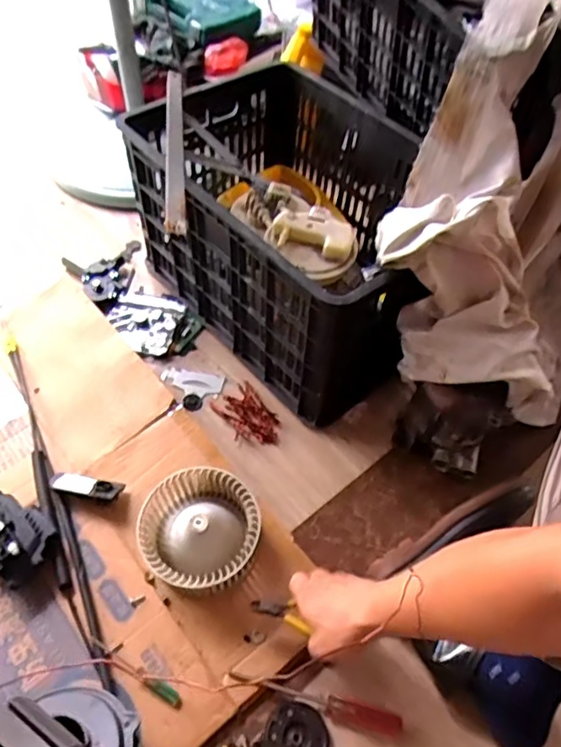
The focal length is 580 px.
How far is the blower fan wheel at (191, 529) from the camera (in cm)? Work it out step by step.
Edge pixels: (135, 527), (262, 527)
Physical size ≈ 15.8 cm
Size in the image = 262 − 135 = 127 px
Depth = focal length × physical size / size in the image = 580 × 15.8 / 127 = 72.2 cm
